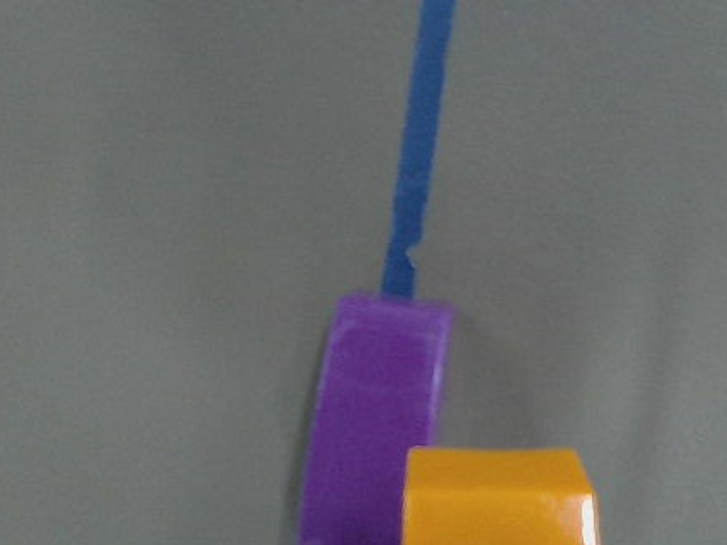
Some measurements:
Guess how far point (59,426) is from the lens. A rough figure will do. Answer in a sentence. The estimated depth of point (59,426) from the camera is 25 cm.
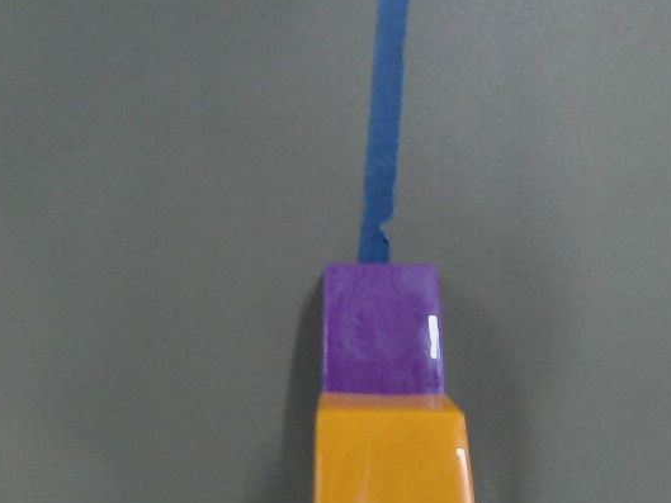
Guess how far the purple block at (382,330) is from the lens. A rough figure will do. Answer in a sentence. The estimated depth of the purple block at (382,330) from the camera is 15 cm.
